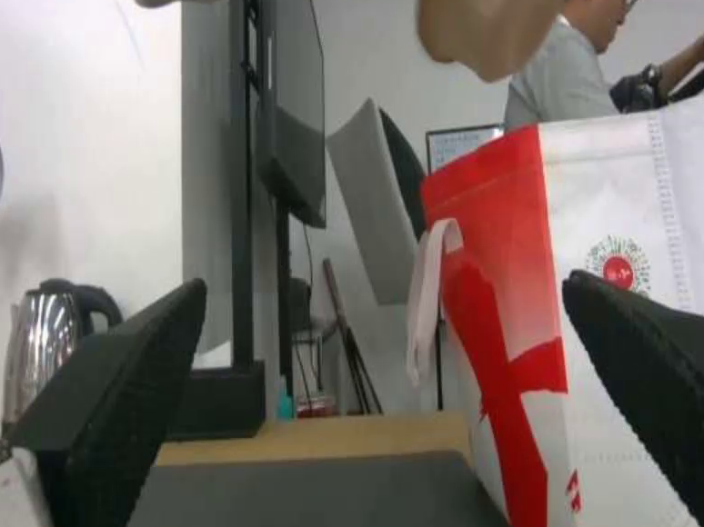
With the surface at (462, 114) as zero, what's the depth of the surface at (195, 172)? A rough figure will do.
approximately -75 inches

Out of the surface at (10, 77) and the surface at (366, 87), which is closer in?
the surface at (10, 77)

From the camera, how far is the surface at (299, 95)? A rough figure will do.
approximately 47 inches

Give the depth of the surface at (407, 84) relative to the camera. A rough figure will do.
approximately 118 inches

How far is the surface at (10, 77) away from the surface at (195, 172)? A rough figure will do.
approximately 17 inches

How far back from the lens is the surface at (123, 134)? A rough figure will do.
approximately 38 inches

